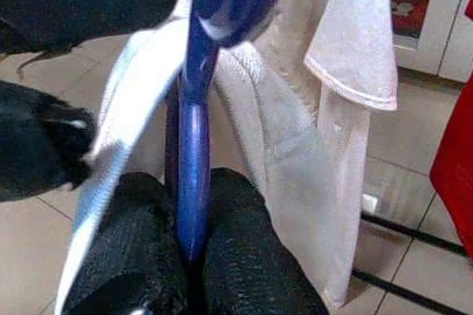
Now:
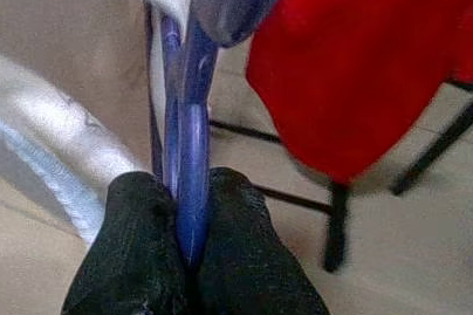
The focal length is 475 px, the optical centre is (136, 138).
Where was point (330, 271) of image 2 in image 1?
out of view
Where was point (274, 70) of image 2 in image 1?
[468, 177]
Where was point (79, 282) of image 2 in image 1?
on the gripper
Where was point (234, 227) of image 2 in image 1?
on the gripper
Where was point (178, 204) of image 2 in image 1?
on the gripper
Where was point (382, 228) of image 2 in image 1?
out of view
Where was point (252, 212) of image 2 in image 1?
on the gripper
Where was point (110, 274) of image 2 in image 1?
on the gripper
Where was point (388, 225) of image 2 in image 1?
out of view
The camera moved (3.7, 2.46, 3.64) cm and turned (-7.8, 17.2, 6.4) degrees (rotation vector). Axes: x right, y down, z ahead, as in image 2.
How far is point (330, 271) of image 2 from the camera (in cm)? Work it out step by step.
In image 1: out of view, so can't triangulate
Depth ≈ 88.0 cm
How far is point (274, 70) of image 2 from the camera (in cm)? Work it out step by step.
In image 1: (468, 177)
Lens distortion: small
Corrected for the turn = (468, 177) rotated by (7.8, -17.2, -6.4) degrees = (287, 86)
Disparity in y = 86 - 70 = 16 px
Pixels from centre = 86 - 138 = -52 px
Depth = (focal length × move down - pixels from centre × move ahead) / disparity = (475 × 2.46 - (-52) × 3.64) / 16 = (1168.5 - (-189.28)) / 16 = 1357.78 / 16 = 84.9 cm
